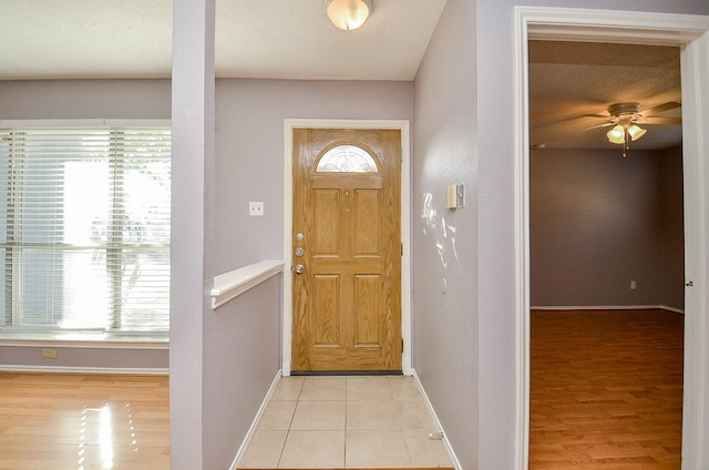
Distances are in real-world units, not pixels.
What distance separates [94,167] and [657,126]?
6087 millimetres

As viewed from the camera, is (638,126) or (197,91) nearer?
(197,91)

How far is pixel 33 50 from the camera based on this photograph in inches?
98.9

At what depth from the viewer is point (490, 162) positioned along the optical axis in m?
1.47

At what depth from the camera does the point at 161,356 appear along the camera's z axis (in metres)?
2.92

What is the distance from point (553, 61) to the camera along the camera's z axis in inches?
101

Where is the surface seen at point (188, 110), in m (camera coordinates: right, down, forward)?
(-0.64, -0.48, 1.36)

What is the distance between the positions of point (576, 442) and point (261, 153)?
2901 mm

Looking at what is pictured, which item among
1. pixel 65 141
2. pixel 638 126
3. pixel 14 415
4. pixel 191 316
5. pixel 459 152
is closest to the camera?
pixel 191 316

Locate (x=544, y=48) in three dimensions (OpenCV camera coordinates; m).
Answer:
(1.29, -1.26, 2.36)

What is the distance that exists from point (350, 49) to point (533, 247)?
429 cm

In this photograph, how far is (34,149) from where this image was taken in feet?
9.65

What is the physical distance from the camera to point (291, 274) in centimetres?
292

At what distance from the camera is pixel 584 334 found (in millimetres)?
4145

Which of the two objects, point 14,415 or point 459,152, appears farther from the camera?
point 14,415

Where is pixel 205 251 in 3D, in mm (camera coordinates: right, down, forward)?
(-588, 63, 1376)

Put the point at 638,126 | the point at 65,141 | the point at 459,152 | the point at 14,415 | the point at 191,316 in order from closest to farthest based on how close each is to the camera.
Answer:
the point at 191,316
the point at 459,152
the point at 14,415
the point at 65,141
the point at 638,126

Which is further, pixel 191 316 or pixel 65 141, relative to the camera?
pixel 65 141

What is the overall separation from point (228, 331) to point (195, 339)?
1.06ft

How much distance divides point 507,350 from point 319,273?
1.77 metres

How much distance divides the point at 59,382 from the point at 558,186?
21.0 ft

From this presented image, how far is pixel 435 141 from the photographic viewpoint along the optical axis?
7.18 ft

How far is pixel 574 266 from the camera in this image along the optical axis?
5402 millimetres
